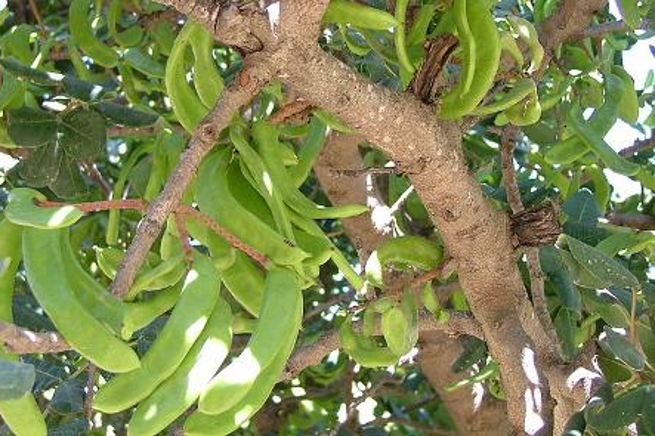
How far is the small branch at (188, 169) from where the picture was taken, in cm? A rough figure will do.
133 centimetres
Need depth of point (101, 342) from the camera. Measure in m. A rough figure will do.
1.24 metres
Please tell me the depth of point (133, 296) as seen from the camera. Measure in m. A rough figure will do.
1.31 metres
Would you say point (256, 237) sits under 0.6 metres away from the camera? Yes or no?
no
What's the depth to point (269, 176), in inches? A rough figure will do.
54 inches
